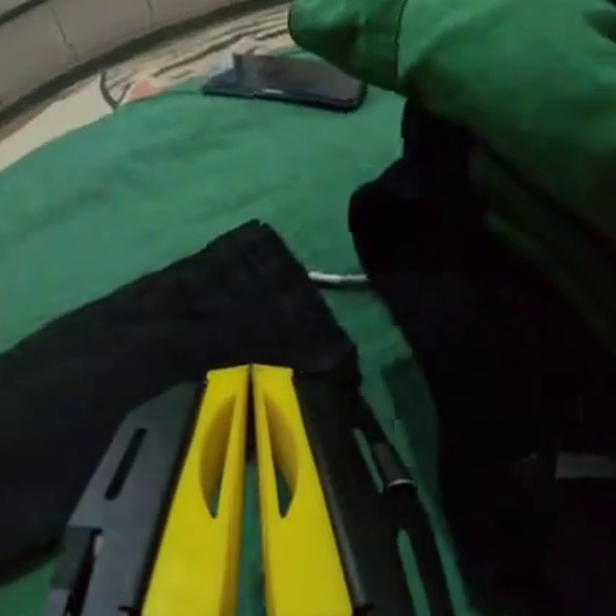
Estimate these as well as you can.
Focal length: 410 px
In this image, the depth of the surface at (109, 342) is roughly 28 centimeters.
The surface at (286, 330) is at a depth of 27 centimeters.
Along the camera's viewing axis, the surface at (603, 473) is 13 centimeters out.
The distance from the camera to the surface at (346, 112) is 43 centimeters.
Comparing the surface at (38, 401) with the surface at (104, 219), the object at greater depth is the surface at (104, 219).
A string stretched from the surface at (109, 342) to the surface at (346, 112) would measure 34 centimeters.
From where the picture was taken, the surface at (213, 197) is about 37 centimeters away.
